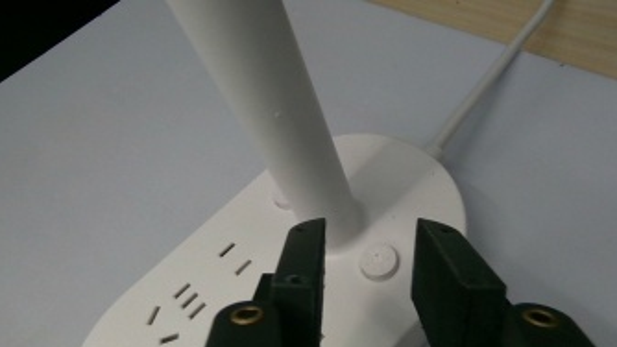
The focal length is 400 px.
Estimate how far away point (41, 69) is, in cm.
37.4
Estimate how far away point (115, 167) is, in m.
0.266
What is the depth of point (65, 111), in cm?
32.2
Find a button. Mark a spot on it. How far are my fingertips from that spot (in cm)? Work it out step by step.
Where the fingertips would meet: at (361, 244), depth ~ 11.2 cm
Button: at (379, 259), depth ~ 14.4 cm
Forward = object depth - fingertip depth = 14.4 - 11.2 = 3.2 cm
Right of the fingertips ~ 0.9 cm
Down from the fingertips ~ 0.7 cm
Distance = sqrt(forward**2 + right**2 + down**2) = sqrt(3.2**2 + 0.9**2 + 0.7**2) = 3.4 cm
